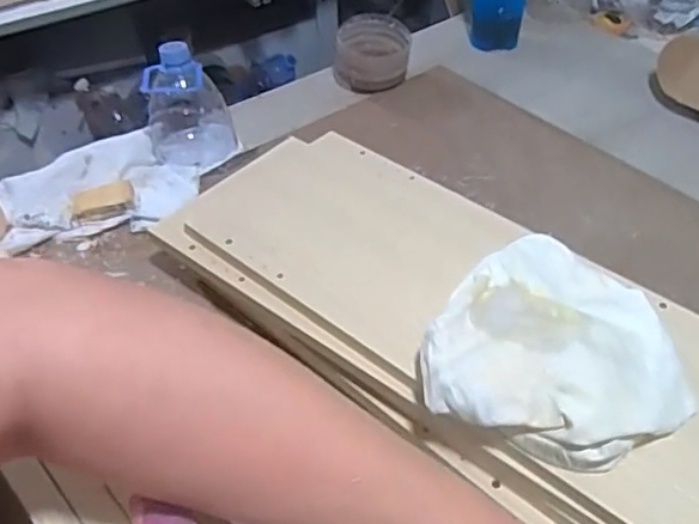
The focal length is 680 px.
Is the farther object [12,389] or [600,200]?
[600,200]

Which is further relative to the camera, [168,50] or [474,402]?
[168,50]

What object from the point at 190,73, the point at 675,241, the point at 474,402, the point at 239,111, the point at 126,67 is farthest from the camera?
the point at 126,67

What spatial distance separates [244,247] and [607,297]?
305 millimetres

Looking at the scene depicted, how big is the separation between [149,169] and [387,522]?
26.16 inches

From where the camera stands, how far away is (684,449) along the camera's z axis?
0.45 meters

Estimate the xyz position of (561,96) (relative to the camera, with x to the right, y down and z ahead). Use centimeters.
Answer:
(29.4, -23.0, 93.0)

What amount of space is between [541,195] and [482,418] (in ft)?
1.28

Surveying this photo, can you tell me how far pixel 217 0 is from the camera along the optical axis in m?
1.63

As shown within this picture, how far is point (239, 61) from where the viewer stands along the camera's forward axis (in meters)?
1.93

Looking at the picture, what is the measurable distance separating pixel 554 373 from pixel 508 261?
0.11 metres

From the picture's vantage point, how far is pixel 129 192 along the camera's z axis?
75.6 centimetres

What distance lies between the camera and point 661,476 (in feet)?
1.44

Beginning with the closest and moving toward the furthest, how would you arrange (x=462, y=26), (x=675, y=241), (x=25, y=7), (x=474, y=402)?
1. (x=474, y=402)
2. (x=675, y=241)
3. (x=462, y=26)
4. (x=25, y=7)

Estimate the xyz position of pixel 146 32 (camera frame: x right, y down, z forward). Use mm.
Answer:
(-515, -583, 1744)

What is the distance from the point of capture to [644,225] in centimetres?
71.8

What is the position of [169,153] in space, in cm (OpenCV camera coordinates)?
(-22.1, -13.3, 84.1)

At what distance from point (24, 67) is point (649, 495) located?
68.67 inches

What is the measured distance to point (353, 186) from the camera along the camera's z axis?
662mm

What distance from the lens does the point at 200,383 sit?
242 millimetres

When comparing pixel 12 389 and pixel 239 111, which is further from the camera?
pixel 239 111

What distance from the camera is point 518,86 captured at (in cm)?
95.6

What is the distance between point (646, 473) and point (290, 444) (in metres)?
0.30
